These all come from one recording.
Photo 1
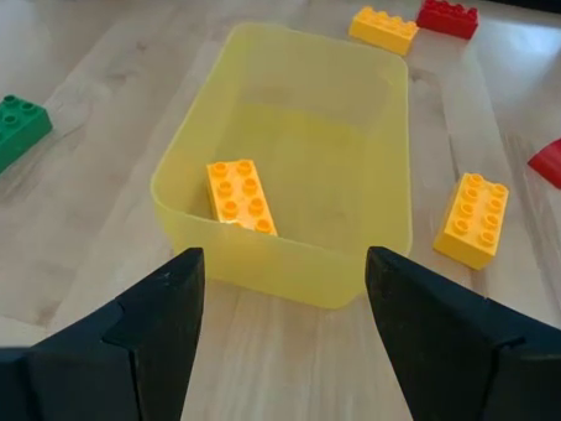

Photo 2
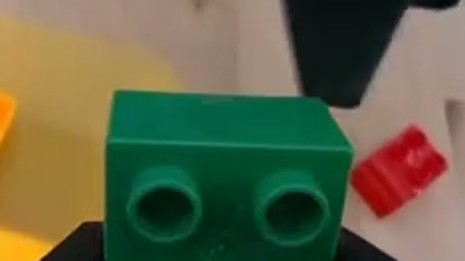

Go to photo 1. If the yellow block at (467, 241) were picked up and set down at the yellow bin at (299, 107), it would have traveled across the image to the left.
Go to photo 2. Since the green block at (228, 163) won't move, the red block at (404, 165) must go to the left in the image to meet it.
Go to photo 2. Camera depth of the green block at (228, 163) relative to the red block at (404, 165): closer.
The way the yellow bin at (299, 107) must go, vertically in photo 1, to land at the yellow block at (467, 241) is down.
